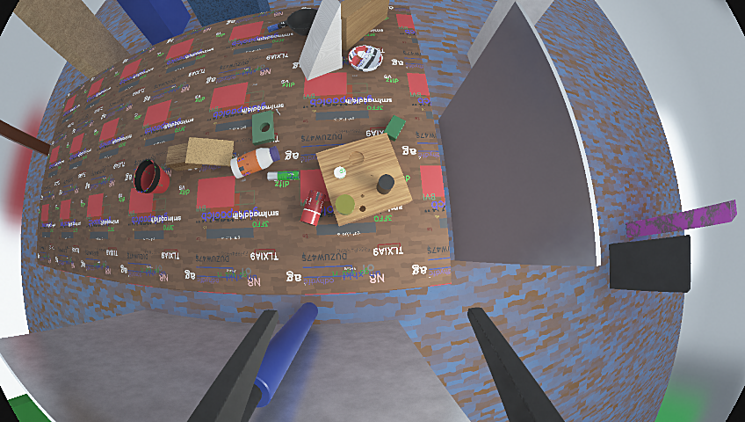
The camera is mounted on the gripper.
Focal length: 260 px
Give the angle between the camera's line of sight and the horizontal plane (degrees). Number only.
80
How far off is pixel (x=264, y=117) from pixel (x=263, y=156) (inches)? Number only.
4.3
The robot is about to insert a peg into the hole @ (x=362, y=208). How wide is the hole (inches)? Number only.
0.5
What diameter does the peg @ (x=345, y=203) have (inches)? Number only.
1.3
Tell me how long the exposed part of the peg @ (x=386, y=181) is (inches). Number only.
1.6
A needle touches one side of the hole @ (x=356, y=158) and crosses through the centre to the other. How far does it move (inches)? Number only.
1.1
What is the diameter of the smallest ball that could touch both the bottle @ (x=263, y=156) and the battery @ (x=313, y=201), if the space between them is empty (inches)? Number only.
3.6
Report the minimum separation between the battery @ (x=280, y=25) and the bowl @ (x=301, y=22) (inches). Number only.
0.7
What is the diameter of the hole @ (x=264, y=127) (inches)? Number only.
0.9
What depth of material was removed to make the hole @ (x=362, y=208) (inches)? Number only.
0.4
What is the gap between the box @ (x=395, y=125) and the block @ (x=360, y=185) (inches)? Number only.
0.2
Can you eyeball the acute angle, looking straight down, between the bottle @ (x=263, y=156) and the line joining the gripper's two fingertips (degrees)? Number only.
18
